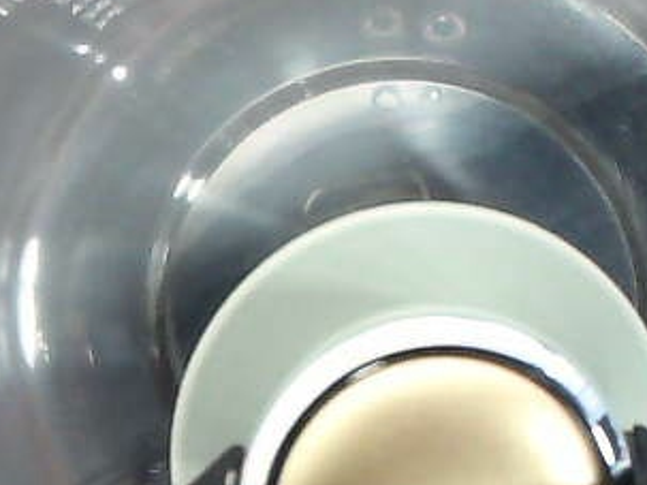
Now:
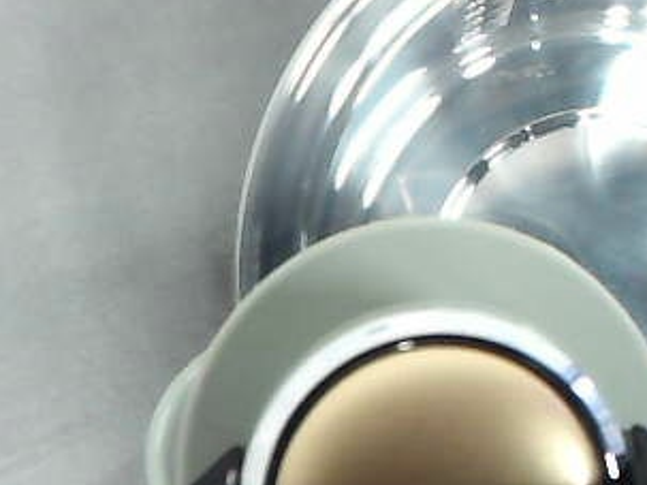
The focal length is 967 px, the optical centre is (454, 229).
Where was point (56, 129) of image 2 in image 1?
out of view
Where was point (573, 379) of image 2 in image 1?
moved
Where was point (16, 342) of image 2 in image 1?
out of view
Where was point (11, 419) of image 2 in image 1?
out of view
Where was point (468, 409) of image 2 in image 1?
moved
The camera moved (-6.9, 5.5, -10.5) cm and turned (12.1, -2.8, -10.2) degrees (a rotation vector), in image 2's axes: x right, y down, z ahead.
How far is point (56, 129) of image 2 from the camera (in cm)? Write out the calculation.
Match in image 1: out of view, so can't triangulate
Depth by eye: about 40.8 cm
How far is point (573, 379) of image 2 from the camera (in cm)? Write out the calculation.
Match in image 1: it moved, so can't triangulate
Depth by eye: about 11.1 cm
